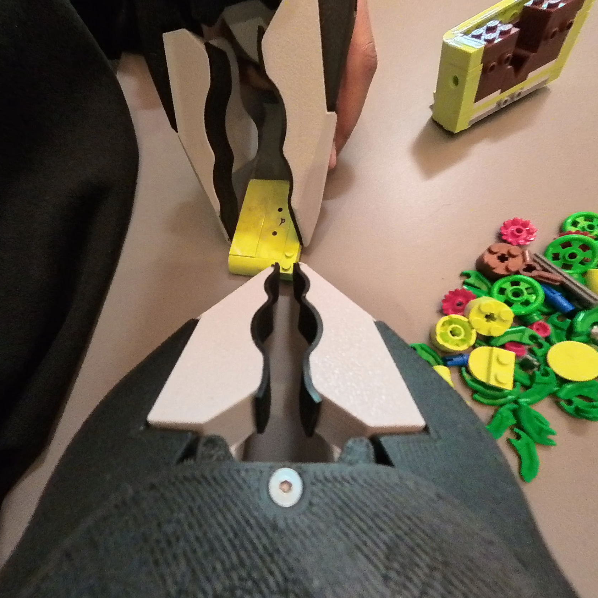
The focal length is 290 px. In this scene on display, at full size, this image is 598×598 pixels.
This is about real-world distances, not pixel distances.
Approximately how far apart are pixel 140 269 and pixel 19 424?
102 millimetres

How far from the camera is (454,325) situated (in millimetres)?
132

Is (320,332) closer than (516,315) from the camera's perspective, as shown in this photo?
Yes

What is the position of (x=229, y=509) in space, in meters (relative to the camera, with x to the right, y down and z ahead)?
(-0.012, 0.035, 0.048)

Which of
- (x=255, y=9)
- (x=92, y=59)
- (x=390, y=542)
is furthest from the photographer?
(x=92, y=59)

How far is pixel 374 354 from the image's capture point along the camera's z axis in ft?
0.273

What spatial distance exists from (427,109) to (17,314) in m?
0.264

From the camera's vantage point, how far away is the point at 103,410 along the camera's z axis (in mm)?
65

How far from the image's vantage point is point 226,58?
132 millimetres

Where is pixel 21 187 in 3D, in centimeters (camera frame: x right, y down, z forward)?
(-15.6, -6.2, 15.1)

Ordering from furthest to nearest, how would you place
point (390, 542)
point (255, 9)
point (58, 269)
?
1. point (58, 269)
2. point (255, 9)
3. point (390, 542)

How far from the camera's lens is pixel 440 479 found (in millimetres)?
57

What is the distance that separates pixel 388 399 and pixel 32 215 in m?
0.203

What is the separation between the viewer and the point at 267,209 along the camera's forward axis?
167 mm

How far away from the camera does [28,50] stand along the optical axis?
5.93 inches

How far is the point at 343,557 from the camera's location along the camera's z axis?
0.144 feet

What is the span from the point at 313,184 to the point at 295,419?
0.116 m

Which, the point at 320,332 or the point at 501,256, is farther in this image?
the point at 501,256

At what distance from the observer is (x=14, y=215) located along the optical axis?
14.8 centimetres

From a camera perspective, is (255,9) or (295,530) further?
(255,9)

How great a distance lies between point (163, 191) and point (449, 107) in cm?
18.7

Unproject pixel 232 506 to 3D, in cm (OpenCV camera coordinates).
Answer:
(-1.1, 3.4, 4.8)

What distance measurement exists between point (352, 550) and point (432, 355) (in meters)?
0.107
